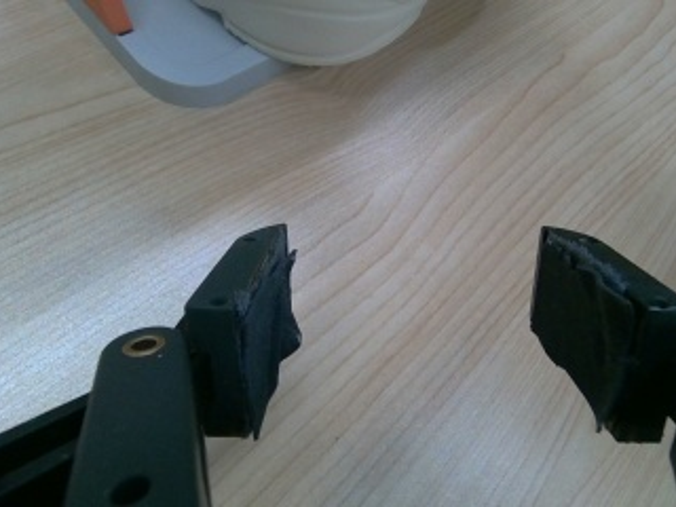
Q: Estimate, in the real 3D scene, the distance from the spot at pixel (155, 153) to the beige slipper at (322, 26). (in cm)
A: Around 7.2 cm.
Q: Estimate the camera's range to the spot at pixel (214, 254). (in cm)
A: Maybe 15.7 cm.
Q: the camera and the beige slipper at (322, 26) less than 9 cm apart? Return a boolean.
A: False
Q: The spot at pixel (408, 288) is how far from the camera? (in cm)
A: About 17.3 cm.
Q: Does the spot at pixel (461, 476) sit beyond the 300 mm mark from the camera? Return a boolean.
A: False
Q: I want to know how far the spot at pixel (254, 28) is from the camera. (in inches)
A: I'd say 6.5 in.
